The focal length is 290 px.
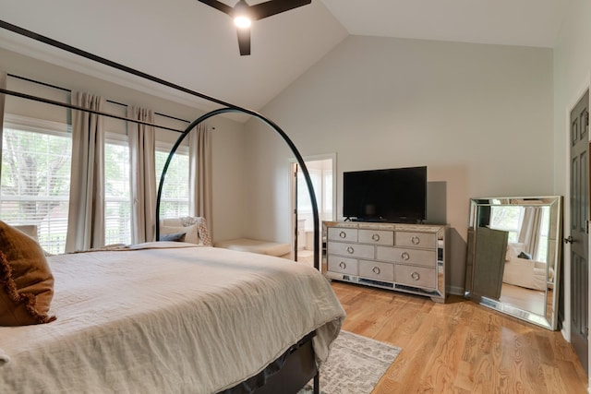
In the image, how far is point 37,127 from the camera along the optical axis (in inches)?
126

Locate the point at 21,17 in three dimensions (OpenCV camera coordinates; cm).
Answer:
(-266, -175, 278)

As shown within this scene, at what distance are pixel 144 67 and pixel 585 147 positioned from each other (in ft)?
15.1

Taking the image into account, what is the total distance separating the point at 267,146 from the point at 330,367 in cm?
423

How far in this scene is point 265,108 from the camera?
5586 mm

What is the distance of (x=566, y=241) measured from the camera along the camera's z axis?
242 centimetres

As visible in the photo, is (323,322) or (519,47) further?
(519,47)

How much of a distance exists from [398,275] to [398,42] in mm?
3226

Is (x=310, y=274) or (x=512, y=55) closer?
(x=310, y=274)

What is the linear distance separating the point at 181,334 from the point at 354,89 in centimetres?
433

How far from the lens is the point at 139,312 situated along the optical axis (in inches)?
37.5

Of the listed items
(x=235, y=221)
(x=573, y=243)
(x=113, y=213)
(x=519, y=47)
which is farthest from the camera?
(x=235, y=221)

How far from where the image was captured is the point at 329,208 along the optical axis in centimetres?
721

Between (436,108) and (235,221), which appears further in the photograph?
(235,221)

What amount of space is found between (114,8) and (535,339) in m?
5.12

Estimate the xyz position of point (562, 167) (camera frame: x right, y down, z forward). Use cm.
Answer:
(255, -28, 273)

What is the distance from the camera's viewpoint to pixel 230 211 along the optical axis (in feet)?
18.3

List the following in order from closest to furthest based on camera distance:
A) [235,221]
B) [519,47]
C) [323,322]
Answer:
[323,322] → [519,47] → [235,221]

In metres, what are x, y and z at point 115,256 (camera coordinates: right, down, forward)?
(-1.26, 0.41, 2.00)

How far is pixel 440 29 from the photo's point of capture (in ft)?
11.3

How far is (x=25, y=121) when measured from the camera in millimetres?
3115

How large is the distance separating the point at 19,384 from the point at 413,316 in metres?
3.09

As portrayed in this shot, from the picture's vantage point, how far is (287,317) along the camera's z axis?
140cm
